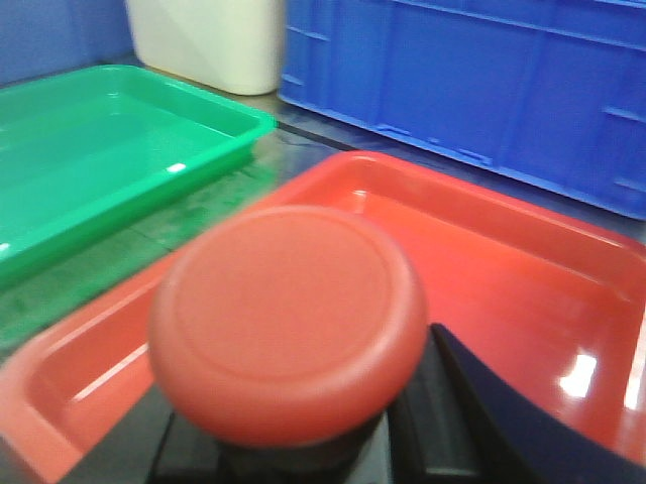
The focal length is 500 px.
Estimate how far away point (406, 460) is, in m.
0.079
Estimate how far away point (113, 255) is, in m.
0.352
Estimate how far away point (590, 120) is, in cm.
40.7
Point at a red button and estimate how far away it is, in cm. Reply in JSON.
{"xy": [288, 327], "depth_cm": 7.0}
